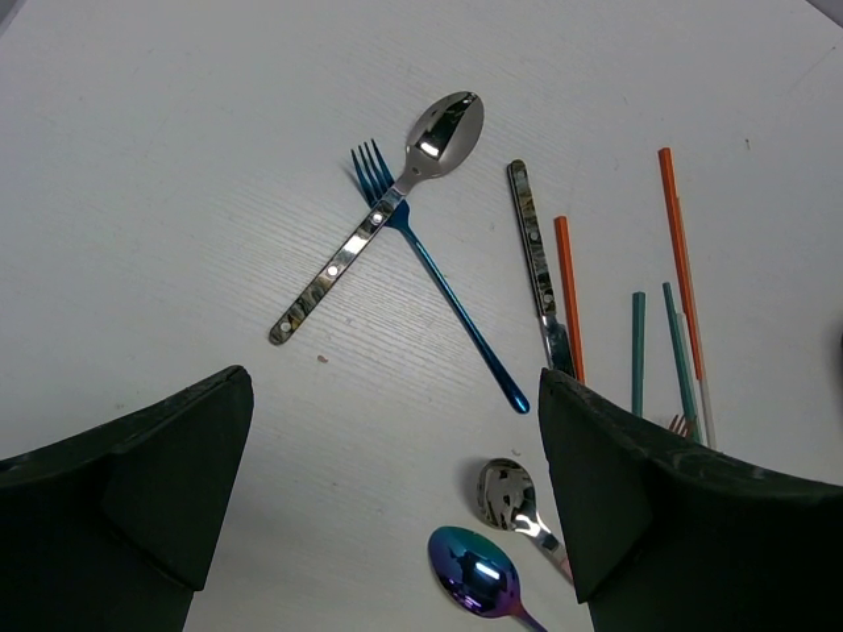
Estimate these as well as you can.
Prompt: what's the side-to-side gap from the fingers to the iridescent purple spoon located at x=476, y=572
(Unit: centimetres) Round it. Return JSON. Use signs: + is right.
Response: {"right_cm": 5}

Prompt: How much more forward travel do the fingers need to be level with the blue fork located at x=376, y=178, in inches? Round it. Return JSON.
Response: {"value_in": 8}

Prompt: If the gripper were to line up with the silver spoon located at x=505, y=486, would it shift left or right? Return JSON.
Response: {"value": "right"}

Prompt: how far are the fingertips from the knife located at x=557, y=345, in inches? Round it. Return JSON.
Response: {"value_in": 10}

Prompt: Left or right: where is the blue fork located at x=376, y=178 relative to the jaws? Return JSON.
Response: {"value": "left"}

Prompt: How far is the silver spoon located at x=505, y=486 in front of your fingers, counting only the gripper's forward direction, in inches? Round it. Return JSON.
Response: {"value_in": 2}

